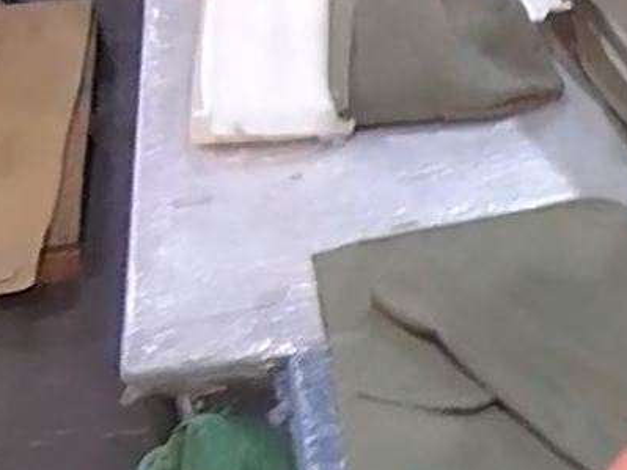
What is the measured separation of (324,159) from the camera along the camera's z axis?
53.84 inches

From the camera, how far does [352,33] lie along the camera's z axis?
146.9 cm

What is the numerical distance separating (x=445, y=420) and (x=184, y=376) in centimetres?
33.1

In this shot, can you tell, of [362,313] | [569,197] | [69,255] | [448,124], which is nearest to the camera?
[362,313]

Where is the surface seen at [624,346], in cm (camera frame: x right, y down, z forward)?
(36.5, 13.1, 102.4)

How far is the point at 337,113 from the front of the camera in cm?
136.4

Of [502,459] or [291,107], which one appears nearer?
[502,459]

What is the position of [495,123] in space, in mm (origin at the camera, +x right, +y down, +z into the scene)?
(290, -177, 1385)

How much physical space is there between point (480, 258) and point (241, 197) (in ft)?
1.25

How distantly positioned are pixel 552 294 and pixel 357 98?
1.552 ft

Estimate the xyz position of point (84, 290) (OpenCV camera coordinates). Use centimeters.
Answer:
(-51.5, 12.1, 211.1)

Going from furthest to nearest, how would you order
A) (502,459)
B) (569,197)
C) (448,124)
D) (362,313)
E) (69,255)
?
(69,255) > (448,124) > (569,197) > (362,313) > (502,459)

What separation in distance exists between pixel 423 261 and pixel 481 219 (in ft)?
0.47

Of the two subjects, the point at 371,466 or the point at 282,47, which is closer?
the point at 371,466

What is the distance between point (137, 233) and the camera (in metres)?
1.30

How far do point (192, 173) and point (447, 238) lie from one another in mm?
422

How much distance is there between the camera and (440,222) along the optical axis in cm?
124.7

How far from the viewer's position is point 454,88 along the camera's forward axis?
4.651 feet

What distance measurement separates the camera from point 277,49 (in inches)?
56.23

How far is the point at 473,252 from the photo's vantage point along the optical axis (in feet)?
3.79

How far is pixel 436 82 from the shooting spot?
1.42m

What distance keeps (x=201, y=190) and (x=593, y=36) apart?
689 mm

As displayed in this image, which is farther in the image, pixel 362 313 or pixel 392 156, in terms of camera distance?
pixel 392 156
